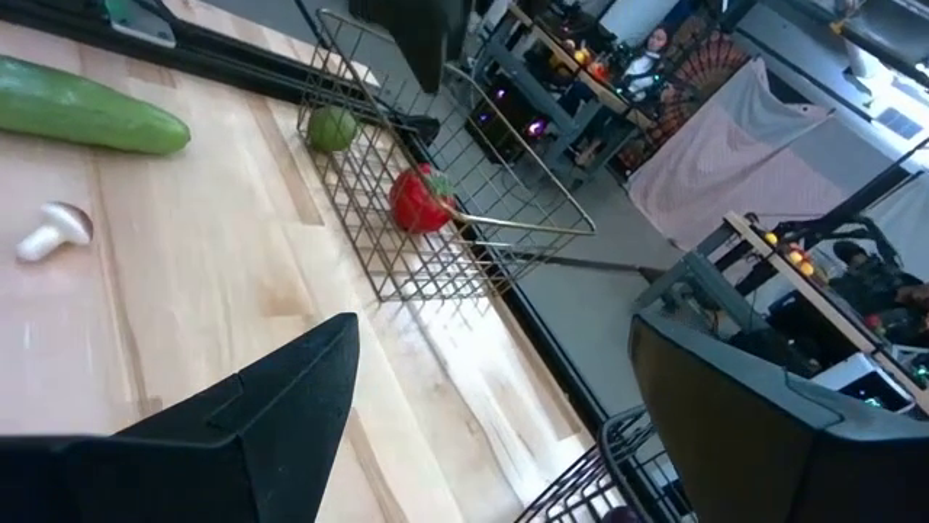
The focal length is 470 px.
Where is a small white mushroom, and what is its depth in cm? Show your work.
Location: (66, 227)
Edge pixels: (43, 206), (57, 247)
Apparent size = sqrt((57 - 43)^2 + (247 - 206)^2) = 43 px
True size ≈ 2.5 cm
Distance from the camera = focal length * true size / apparent size = 470 * 2.5 / 43 = 27.3 cm
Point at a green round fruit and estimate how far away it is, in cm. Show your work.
Location: (334, 125)
Edge pixels: (308, 129), (357, 129)
Apparent size = 357 - 308 = 49 px
True size ≈ 5.2 cm
Distance from the camera = focal length * true size / apparent size = 470 * 5.2 / 49 = 49.9 cm
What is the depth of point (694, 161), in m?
4.361
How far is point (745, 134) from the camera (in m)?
4.054
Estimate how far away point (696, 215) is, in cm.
435.6
